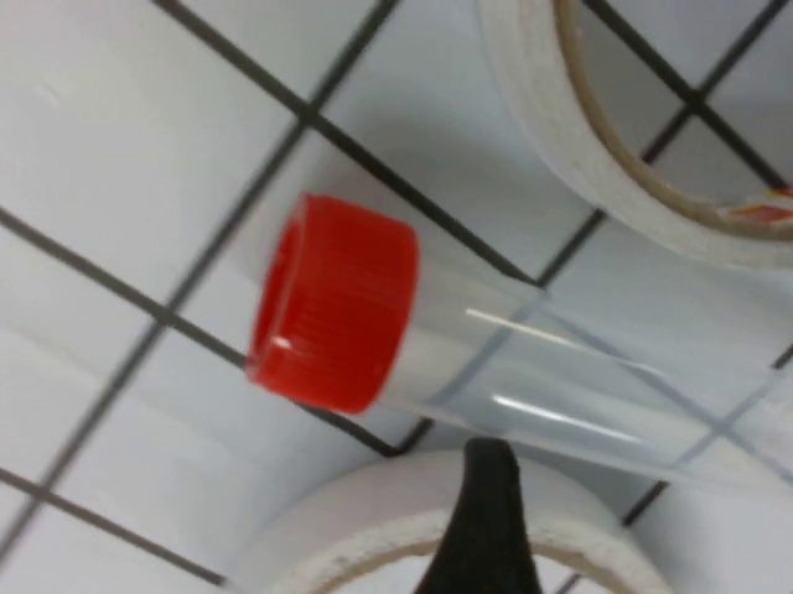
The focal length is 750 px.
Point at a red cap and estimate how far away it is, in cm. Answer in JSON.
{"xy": [332, 303], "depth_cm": 9.3}
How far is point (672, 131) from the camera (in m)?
0.122
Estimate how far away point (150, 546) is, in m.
0.133
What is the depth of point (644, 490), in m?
0.146
